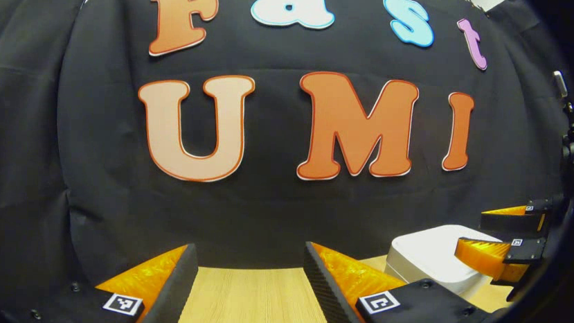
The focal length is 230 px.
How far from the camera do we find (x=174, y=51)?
501mm

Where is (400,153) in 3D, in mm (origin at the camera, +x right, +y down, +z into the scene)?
(357, -23, 630)

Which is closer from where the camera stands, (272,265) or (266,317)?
(266,317)

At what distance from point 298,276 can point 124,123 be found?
0.82 metres

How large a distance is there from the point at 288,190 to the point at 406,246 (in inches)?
14.13

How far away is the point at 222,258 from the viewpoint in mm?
651

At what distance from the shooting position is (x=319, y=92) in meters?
0.57

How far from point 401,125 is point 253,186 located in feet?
1.60

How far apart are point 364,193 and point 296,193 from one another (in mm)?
215

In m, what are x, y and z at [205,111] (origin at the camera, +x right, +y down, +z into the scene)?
(-0.211, -0.149, 0.545)

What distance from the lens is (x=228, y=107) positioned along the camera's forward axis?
547mm

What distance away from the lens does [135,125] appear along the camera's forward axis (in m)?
0.53

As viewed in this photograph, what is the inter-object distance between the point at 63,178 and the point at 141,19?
2.039ft

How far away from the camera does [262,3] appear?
1.647 feet

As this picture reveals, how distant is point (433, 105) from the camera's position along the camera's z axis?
0.61 metres

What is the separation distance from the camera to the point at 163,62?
0.50 meters

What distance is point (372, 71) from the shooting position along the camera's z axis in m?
0.58

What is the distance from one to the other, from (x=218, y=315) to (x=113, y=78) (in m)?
0.85

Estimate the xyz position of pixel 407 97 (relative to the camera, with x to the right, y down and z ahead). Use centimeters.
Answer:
(38.3, -21.3, 59.3)
